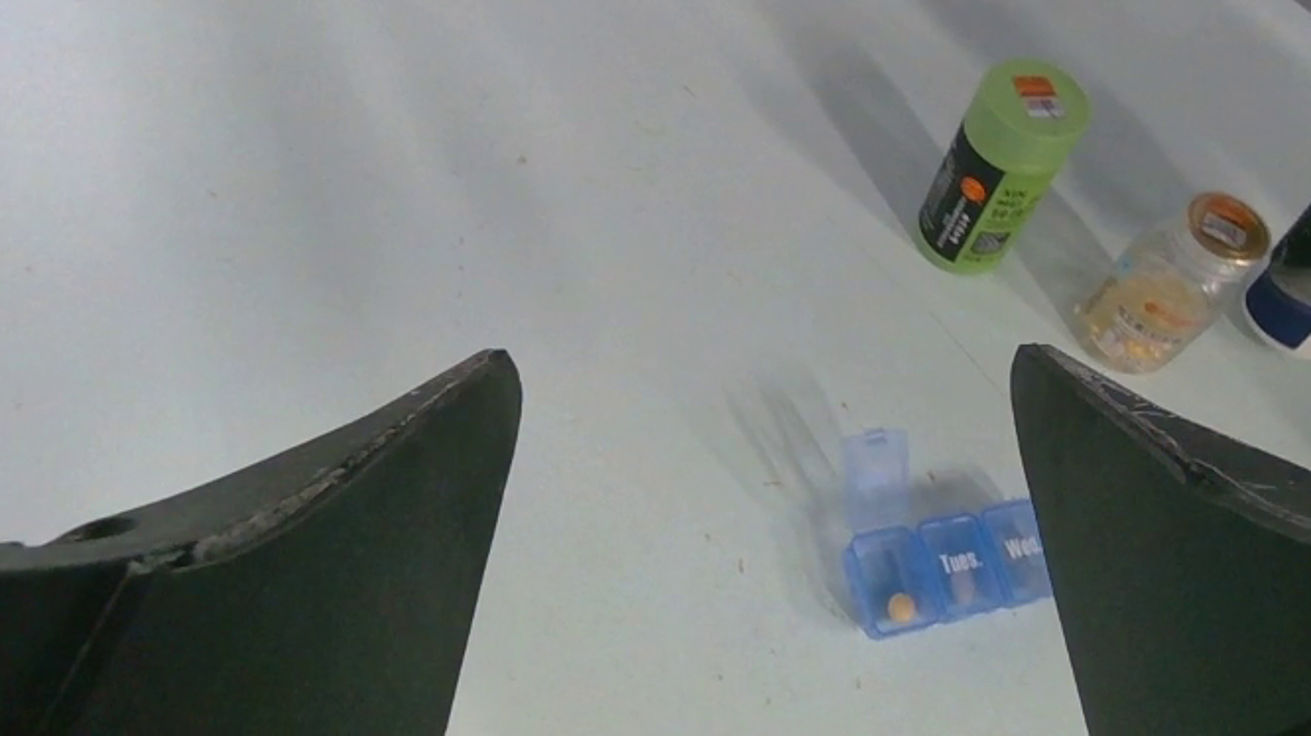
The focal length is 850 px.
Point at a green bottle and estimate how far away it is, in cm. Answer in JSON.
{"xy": [1030, 111], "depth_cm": 36.4}
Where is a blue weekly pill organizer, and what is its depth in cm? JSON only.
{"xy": [955, 567], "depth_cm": 33.0}
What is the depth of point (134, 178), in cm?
39.9
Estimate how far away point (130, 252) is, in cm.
37.7
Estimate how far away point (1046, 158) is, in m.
0.367
